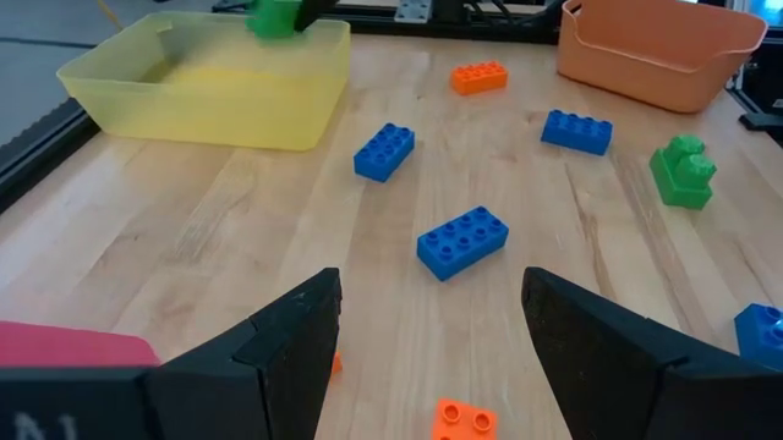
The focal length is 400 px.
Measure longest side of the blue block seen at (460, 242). In the real world, the longest dimension of the blue block seen at (460, 242) is about 6.6cm.
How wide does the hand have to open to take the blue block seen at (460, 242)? A gripper closing on the blue block seen at (460, 242) needs an opening of about 3.5cm.
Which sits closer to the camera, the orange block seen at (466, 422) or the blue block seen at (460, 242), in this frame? Of the orange block seen at (466, 422) and the blue block seen at (460, 242), the shallower in depth is the orange block.
